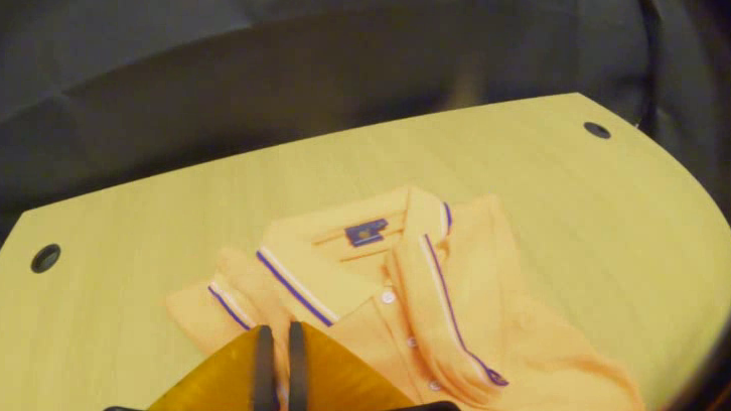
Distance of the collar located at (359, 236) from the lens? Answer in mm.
291 mm.
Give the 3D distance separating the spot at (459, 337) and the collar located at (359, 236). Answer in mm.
145 mm.
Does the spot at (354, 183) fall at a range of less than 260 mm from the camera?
No.
